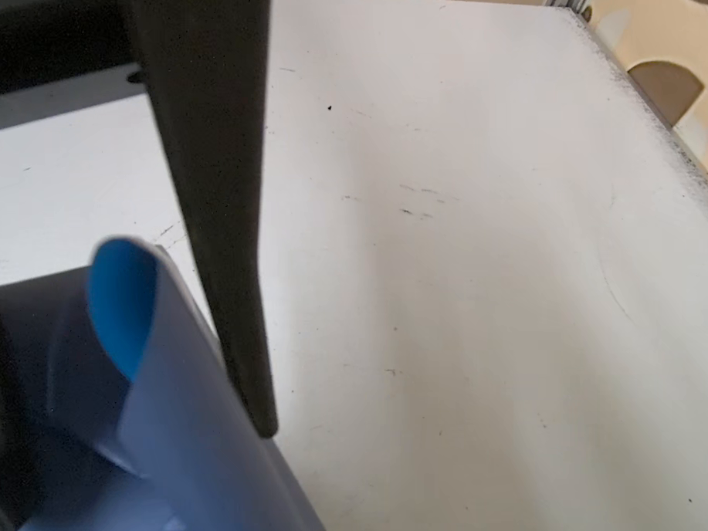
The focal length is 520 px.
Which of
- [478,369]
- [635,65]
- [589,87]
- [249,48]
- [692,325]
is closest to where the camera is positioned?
[249,48]

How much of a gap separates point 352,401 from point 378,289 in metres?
0.08

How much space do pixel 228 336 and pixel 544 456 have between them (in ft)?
0.78

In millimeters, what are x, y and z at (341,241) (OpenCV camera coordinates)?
(-8, -13, 349)

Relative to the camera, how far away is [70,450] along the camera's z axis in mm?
101

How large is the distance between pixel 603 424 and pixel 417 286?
5.11 inches

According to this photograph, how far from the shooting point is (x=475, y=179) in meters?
0.41

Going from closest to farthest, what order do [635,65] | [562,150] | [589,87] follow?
[562,150] < [589,87] < [635,65]

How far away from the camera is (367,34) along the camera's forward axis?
0.54 metres

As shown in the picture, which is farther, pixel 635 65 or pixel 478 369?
pixel 635 65

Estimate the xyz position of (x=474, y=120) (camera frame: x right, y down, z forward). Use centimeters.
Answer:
(10.3, -11.3, 46.7)

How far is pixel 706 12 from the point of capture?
20.45 inches

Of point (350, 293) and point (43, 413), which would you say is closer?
point (43, 413)

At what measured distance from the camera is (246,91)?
0.244 ft

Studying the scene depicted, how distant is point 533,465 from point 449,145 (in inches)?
10.09

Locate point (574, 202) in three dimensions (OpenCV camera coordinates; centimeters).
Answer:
(16.9, -4.2, 41.4)

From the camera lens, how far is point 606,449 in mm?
278

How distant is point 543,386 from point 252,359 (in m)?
0.25

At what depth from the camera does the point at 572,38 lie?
0.60 m

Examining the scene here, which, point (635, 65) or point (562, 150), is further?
point (635, 65)

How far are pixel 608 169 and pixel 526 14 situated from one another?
256 mm

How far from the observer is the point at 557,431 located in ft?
0.92

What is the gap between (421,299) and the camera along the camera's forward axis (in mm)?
326
